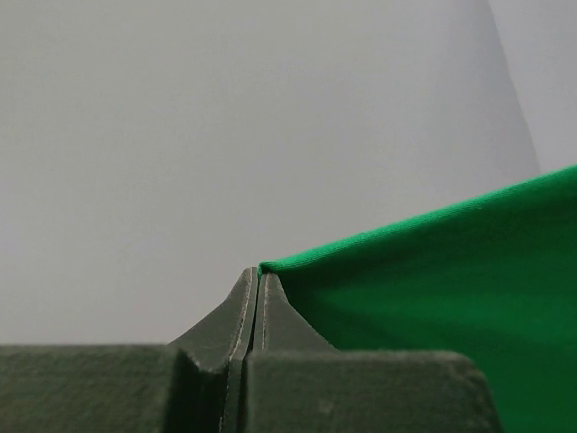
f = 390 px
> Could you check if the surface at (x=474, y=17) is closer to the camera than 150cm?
yes
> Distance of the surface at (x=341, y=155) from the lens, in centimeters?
around 82.2cm
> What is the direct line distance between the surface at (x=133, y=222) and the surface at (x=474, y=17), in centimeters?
around 85.7cm
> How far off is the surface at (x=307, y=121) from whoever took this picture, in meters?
around 0.785m
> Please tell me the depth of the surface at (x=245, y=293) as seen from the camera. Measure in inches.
around 4.5in
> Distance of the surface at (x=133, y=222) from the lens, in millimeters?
around 698mm
